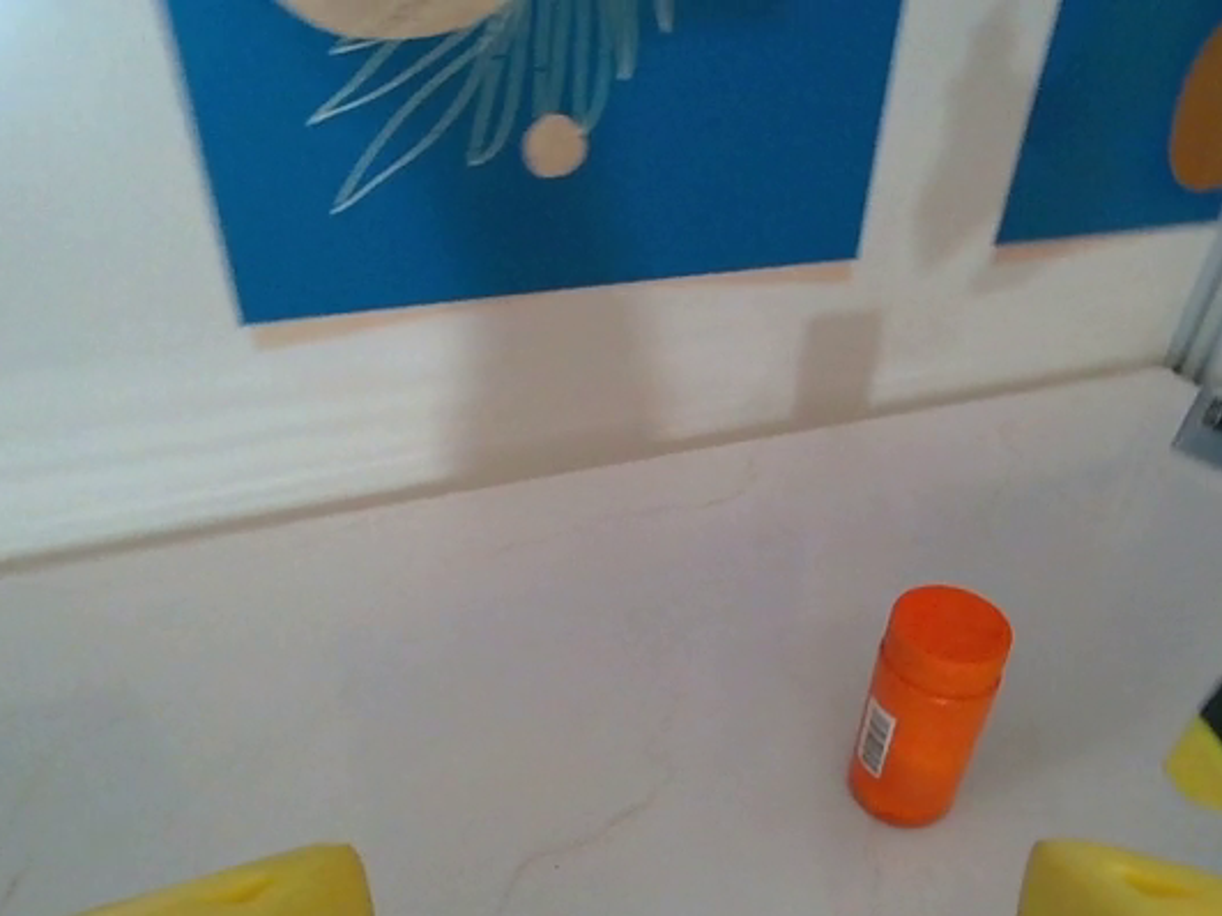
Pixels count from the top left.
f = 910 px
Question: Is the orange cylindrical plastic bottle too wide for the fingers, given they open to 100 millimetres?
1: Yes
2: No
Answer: 2

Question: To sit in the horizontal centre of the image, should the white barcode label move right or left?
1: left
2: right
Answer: 1

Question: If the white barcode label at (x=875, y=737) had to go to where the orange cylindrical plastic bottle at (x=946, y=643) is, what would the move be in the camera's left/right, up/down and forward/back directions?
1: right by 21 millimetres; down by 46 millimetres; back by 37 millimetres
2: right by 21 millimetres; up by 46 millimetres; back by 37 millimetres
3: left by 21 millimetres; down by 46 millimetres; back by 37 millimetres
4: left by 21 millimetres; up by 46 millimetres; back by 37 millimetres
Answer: 2

